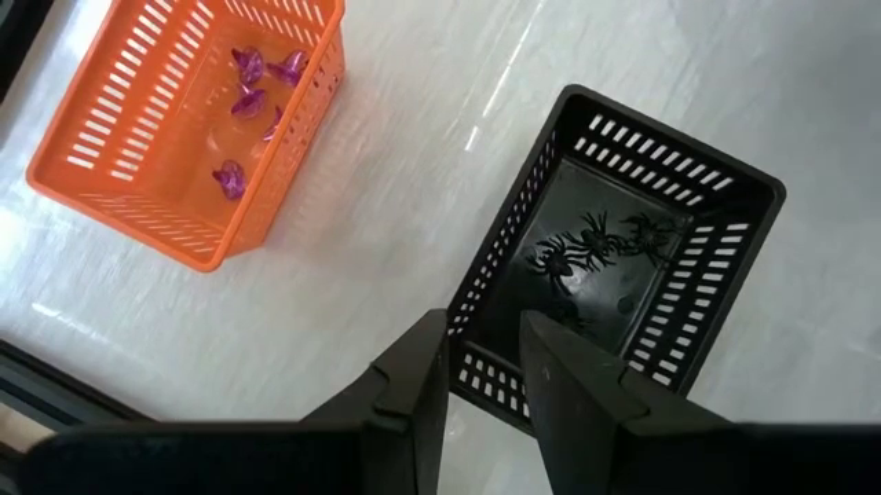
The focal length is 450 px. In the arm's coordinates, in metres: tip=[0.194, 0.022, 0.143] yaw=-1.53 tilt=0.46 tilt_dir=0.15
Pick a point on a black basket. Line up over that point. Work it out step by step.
Black basket: at (614, 261)
Where the gripper would land: (477, 312)
Error right in the image ≈ 0.078 m
Error up in the image ≈ 0.028 m
Image right, in the arm's axes = (cos(yaw), sin(yaw)) = (cos(-1.53), sin(-1.53)) = (0.041, -0.999)
Image up, in the arm's axes = (-sin(yaw), cos(yaw)) = (0.999, 0.041)
Move = error right × image right + error up × image up = 0.078 × (0.041, -0.999) + 0.028 × (0.999, 0.041) = (0.031, -0.077) m
Goal = tip + move = (0.194, 0.022) + (0.031, -0.077) = (0.225, -0.055) m
Length of the move = √(0.031² + (-0.077)²) = 0.083 m
Already lined up (within 0.02 m)? 0.083 ≥ 0.02, so no
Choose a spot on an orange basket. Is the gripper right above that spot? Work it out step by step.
Orange basket: at (131, 151)
Where the gripper would land: (477, 312)
Error right in the image ≈ -0.203 m
Error up in the image ≈ 0.095 m
Image right, in the arm's axes = (cos(yaw), sin(yaw)) = (cos(-1.53), sin(-1.53)) = (0.041, -0.999)
Image up, in the arm's axes = (-sin(yaw), cos(yaw)) = (0.999, 0.041)
Move = error right × image right + error up × image up = -0.203 × (0.041, -0.999) + 0.095 × (0.999, 0.041) = (0.087, 0.207) m
Goal = tip + move = (0.194, 0.022) + (0.087, 0.207) = (0.281, 0.229) m
Length of the move = √(0.087² + 0.207²) = 0.225 m
Lined up (within 0.02 m)? 0.225 ≥ 0.02, so no
